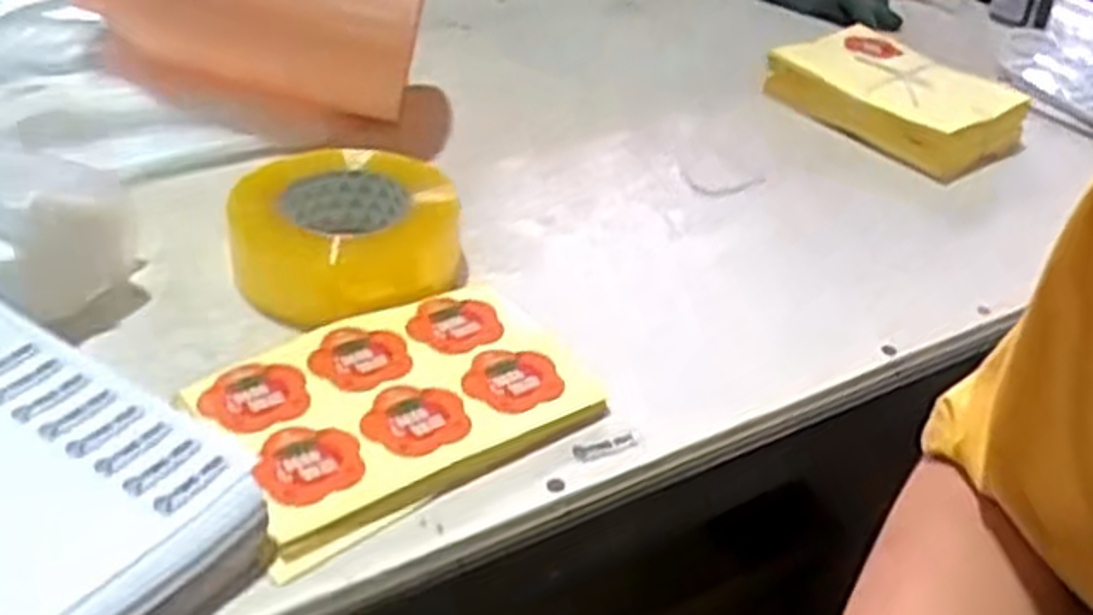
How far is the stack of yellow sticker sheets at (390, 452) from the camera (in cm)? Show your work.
Edge pixels: (271, 573), (607, 400)
Real size ~ 20.0 cm
Apparent size = sqrt((607 - 271)**2 + (573 - 400)**2) = 378 px
Focal length ~ 1090 px
Distance = focal length * real size / apparent size = 1090 * 20.0 / 378 = 57.7 cm
